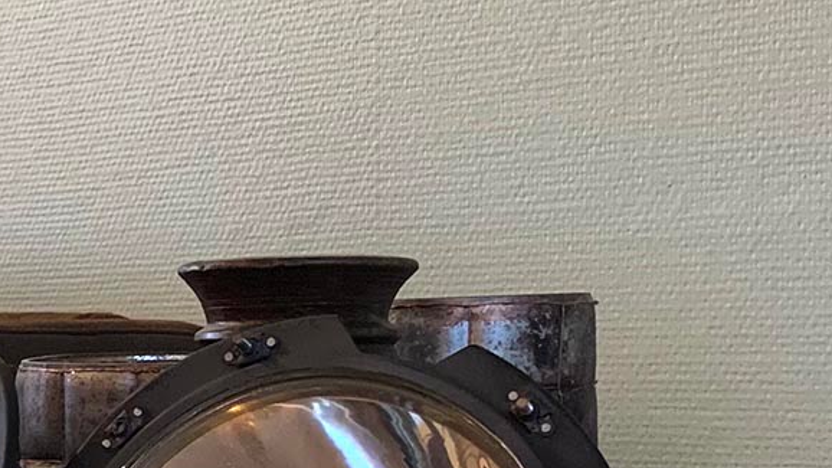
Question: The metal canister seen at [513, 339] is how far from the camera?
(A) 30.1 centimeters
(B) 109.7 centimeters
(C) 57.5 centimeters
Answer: B

